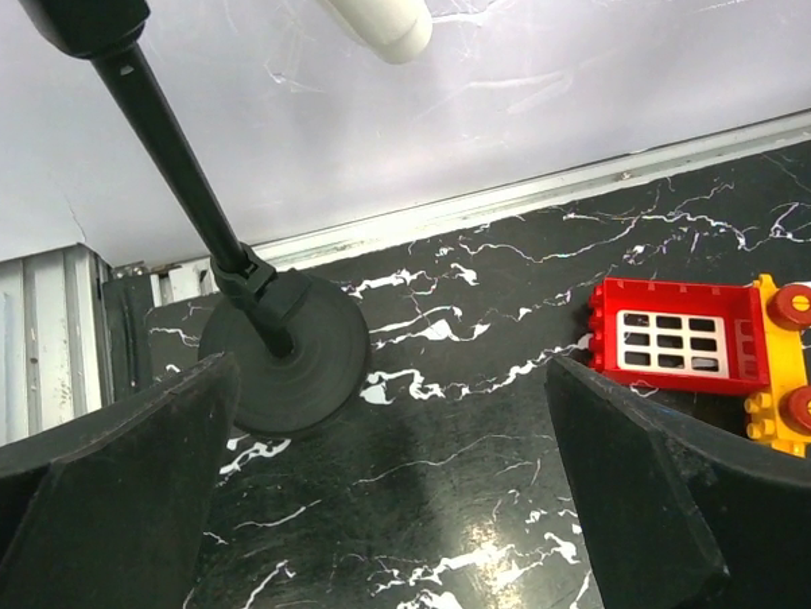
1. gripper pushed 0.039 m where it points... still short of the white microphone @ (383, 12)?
Yes.
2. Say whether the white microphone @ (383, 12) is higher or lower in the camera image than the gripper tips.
Higher.
